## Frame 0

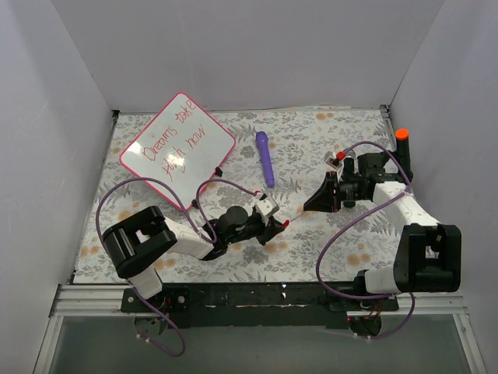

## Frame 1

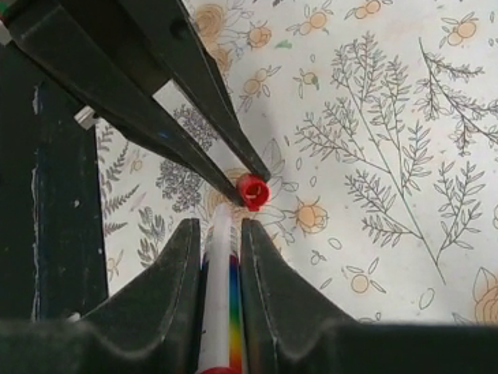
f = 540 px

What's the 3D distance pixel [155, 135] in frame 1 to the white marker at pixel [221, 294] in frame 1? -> approx. 13.0 centimetres
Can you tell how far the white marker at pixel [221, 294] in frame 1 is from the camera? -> approx. 11.2 centimetres
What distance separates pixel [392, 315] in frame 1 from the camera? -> approx. 26.4 centimetres
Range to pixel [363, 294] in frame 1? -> approx. 27.5 centimetres
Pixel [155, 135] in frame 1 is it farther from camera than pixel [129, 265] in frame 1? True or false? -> false
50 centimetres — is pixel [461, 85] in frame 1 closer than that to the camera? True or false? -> true
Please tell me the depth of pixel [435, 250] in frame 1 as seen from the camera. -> approx. 26.4 centimetres
